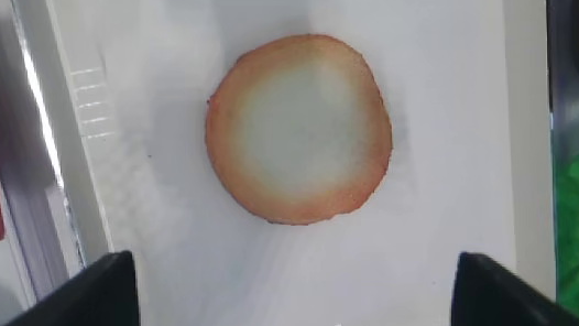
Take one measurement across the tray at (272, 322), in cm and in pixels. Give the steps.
Actual size ≈ 25.7 cm
Edges: (63, 173), (549, 157)
Size in pixels = √((549 − 63)² + (173 − 157)²) = 486 px
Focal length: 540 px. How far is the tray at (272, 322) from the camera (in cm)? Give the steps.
Distance from the camera = focal length × actual size / size in pixels = 540 × 25.7 / 486 = 28.6 cm
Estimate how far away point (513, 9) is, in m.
0.290
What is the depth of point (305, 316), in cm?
30.3
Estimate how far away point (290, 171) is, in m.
0.272
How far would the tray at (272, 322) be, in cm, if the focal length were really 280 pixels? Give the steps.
Distance from the camera = focal length × actual size / size in pixels = 280 × 25.7 / 486 = 14.8 cm
